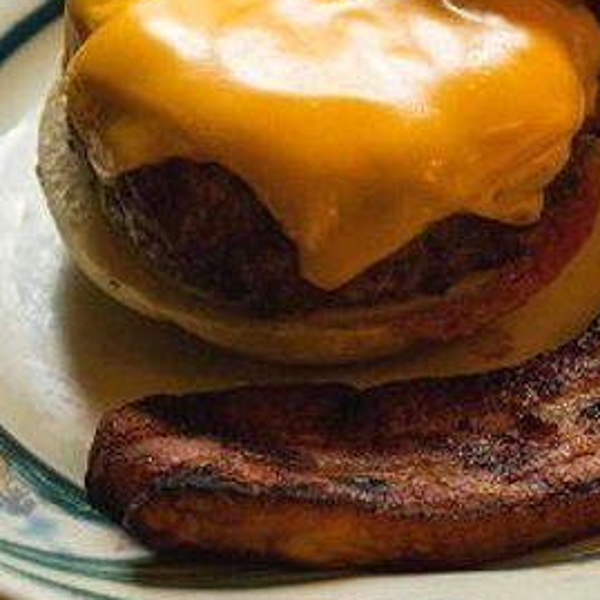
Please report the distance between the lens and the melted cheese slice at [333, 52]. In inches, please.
26.1 inches
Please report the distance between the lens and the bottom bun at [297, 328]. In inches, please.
26.3 inches
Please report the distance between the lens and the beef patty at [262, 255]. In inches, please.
26.1 inches
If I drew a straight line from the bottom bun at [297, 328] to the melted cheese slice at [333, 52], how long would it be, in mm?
56 millimetres
